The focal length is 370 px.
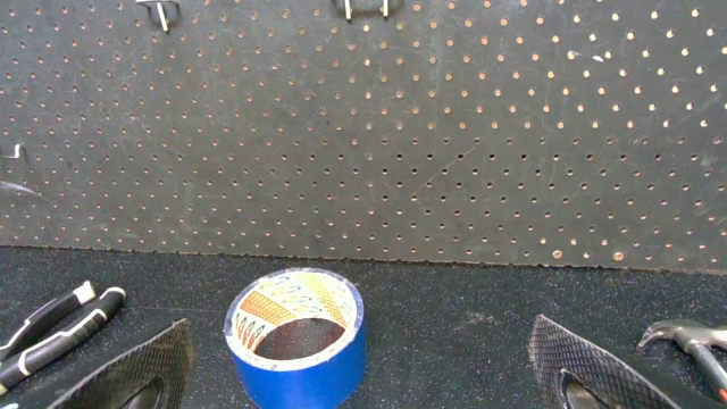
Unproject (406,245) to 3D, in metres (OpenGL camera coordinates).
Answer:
(0.043, -0.036, -0.357)

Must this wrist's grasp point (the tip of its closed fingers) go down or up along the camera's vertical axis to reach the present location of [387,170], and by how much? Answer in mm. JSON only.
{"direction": "up", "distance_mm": 63}

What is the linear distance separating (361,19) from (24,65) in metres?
0.316

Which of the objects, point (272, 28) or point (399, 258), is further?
point (399, 258)

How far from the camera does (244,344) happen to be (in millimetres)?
248

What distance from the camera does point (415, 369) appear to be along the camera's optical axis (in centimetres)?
26.0

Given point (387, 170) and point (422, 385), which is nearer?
point (422, 385)

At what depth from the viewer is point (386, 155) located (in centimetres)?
32.5

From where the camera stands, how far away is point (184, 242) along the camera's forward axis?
39.5 centimetres

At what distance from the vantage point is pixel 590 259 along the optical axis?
0.334m

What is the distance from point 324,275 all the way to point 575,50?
24.8 cm

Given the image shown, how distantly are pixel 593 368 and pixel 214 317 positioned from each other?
30.3 cm

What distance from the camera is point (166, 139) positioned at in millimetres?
350

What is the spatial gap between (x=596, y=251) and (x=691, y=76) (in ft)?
0.495

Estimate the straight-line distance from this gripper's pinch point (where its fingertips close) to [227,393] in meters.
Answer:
0.203

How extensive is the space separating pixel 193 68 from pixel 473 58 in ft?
0.766

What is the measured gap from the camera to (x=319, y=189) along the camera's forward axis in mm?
348

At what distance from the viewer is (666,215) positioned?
0.309 m

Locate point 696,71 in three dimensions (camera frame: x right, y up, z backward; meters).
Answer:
(0.241, 0.098, -0.265)

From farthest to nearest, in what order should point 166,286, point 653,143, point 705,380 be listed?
point 166,286, point 653,143, point 705,380

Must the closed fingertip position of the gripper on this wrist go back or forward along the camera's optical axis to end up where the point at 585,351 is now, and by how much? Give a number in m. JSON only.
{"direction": "back", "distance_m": 0.022}

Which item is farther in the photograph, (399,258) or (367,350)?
(399,258)

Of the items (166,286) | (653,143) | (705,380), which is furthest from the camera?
(166,286)

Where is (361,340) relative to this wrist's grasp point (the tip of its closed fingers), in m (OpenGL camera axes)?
(0.000, -0.057, -0.147)

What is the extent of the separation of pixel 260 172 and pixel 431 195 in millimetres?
160

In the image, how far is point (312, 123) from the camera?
0.324 meters

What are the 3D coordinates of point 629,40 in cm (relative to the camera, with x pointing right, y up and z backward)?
(19.2, 12.0, -26.4)
